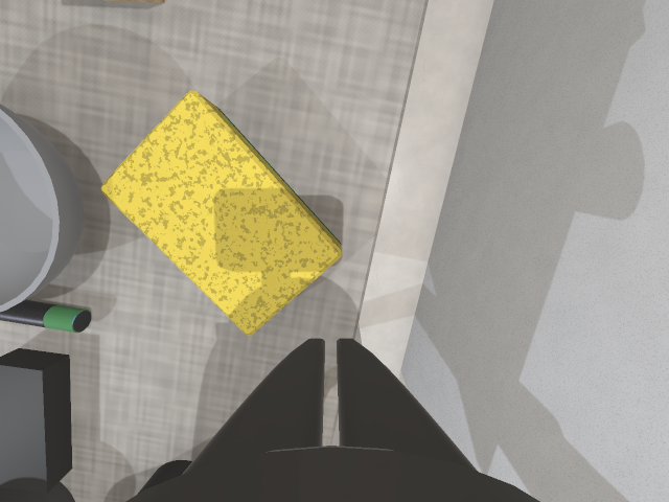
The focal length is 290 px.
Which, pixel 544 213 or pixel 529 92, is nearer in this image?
pixel 544 213

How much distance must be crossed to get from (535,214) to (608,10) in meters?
0.309

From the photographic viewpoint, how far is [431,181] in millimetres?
964

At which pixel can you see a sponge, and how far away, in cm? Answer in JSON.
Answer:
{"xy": [222, 213], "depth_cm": 14.7}

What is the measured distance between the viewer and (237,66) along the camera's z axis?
16.1 centimetres

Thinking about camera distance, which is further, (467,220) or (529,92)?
(467,220)

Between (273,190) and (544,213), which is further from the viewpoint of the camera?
(544,213)

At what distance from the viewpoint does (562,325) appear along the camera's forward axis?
0.411 m

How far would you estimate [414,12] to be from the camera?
155 millimetres

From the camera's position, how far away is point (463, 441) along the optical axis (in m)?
0.597

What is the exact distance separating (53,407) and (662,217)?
561 mm

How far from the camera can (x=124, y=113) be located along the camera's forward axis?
0.166 m

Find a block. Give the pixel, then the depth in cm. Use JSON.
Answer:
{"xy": [35, 419], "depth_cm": 18.1}

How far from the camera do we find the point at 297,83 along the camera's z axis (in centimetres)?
16.2

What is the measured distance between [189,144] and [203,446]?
0.652ft

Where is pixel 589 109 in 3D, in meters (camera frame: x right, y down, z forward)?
(0.381, -0.212, 0.437)

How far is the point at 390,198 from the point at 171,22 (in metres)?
0.864

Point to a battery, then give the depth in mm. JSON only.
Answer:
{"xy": [48, 316], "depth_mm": 174}

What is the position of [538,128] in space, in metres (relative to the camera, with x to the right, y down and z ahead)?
(0.382, -0.230, 0.547)

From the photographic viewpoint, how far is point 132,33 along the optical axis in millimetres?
159
